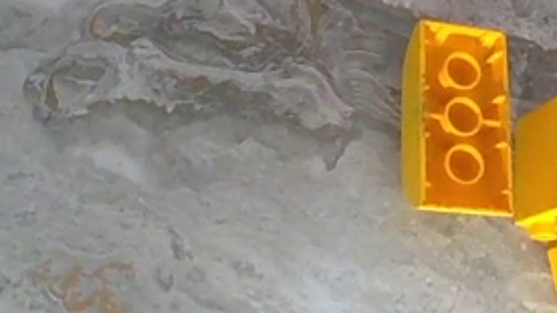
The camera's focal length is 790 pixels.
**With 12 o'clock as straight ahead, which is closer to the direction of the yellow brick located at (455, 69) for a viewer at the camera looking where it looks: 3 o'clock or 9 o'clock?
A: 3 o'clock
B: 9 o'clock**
A

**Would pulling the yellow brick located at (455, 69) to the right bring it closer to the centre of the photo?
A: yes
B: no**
B

